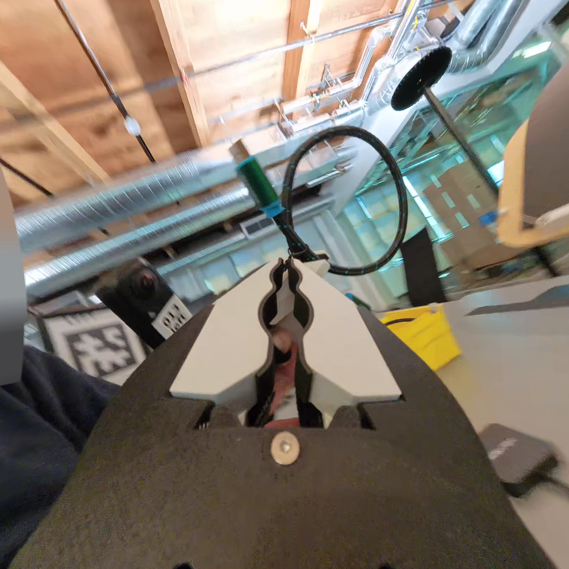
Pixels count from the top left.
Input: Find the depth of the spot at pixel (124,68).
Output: 208 centimeters
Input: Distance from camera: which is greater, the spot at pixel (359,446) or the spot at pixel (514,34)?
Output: The spot at pixel (514,34)
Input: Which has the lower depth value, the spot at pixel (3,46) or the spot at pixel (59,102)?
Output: The spot at pixel (3,46)
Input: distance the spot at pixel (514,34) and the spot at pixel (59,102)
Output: 484 centimeters
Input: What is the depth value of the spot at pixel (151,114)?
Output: 254 centimeters
